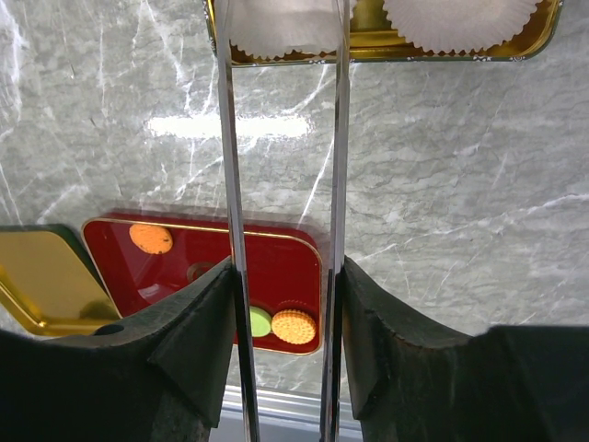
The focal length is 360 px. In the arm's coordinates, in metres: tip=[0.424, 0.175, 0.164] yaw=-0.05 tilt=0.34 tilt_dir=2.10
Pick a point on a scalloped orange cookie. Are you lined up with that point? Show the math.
Scalloped orange cookie: pixel (293, 326)
Spot straight below the gripper: (333, 134)
Error right in the picture ≈ -0.033 m
Error up in the picture ≈ -0.210 m
Picture right, in the arm's axes = (cos(yaw), sin(yaw)) = (cos(-0.05), sin(-0.05)) = (0.999, -0.050)
Picture up, in the arm's axes = (-sin(yaw), cos(yaw)) = (0.050, 0.999)
Move = error right * picture right + error up * picture up = -0.033 * (0.999, -0.050) + (-0.210) * (0.050, 0.999) = (-0.043, -0.208) m
Goal = tip + move = (0.424, 0.175) + (-0.043, -0.208) = (0.381, -0.033) m
Distance to move = sqrt((-0.043)^2 + (-0.208)^2) = 0.212 m
Lined up (within 0.02 m)? 0.212 >= 0.02, so no
